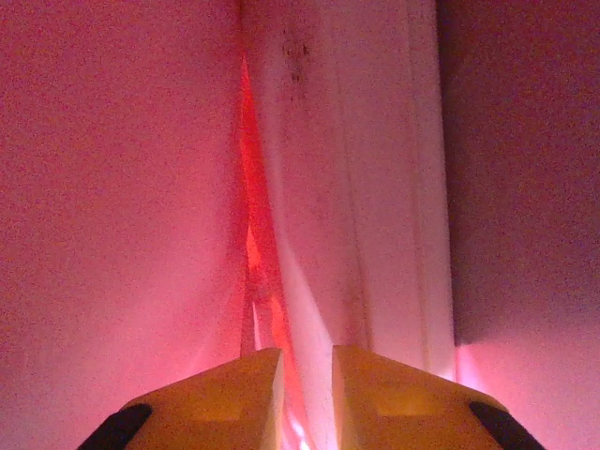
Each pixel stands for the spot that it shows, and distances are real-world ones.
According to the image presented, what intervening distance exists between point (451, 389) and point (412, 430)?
0.048ft

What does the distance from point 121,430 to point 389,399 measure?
46mm

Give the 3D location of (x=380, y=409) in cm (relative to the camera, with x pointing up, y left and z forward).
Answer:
(-3.2, -1.4, 6.4)

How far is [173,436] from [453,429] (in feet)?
0.140

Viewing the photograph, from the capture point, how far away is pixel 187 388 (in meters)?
0.069

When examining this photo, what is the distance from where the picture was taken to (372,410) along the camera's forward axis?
61 mm

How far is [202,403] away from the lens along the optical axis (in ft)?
0.216

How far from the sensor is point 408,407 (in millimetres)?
69

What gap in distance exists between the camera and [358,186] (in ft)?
0.259

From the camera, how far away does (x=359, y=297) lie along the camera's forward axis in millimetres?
85

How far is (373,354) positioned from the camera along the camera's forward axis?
0.082 meters

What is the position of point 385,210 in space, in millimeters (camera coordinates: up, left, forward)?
(4, -19, 82)

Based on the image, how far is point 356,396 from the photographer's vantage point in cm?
6.5

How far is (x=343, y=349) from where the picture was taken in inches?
3.36

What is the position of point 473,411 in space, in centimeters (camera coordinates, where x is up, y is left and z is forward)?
(-3.0, -2.8, 6.0)
